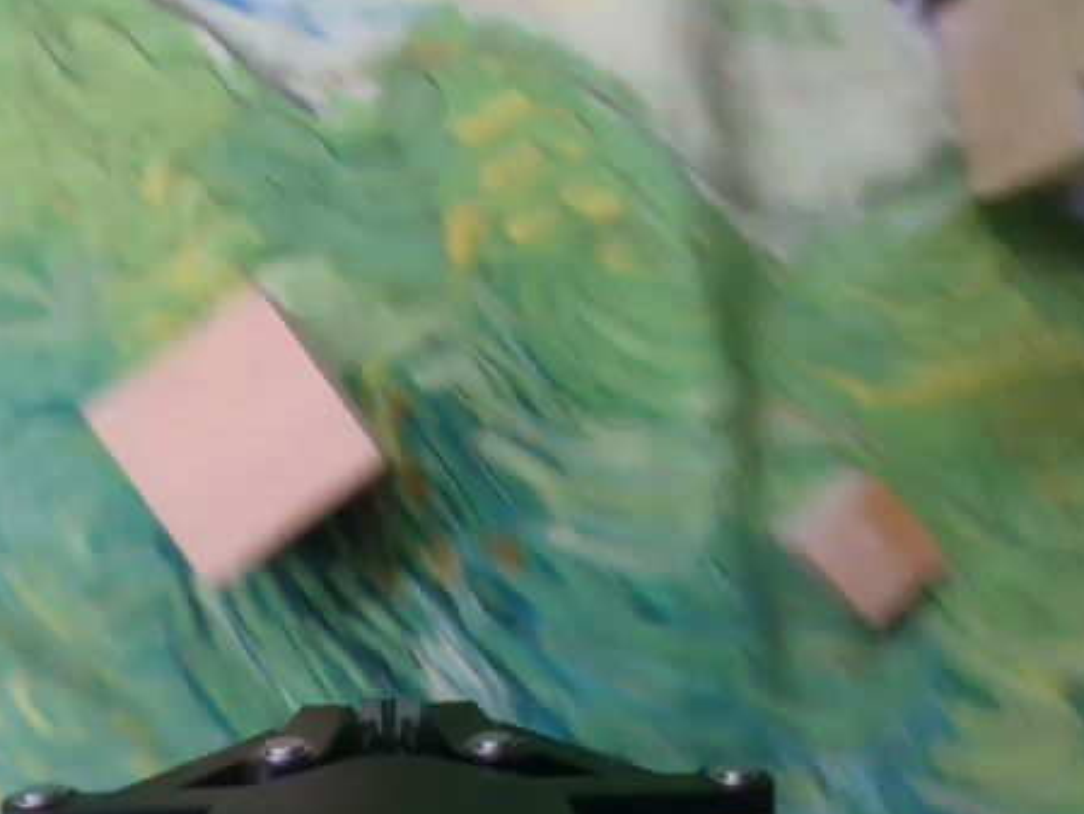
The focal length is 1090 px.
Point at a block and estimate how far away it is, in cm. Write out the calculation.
Position in the image: (860, 539)
Edge pixels: (814, 496), (917, 598)
Size in the image = √((917 - 814)² + (598 - 496)²) = 145 px
Actual size ≈ 4.6 cm
Distance from the camera = focal length · actual size / size in the image = 1090 · 4.6 / 145 = 34.6 cm
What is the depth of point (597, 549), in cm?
35.5
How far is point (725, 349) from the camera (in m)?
0.354
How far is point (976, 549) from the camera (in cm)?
35.2
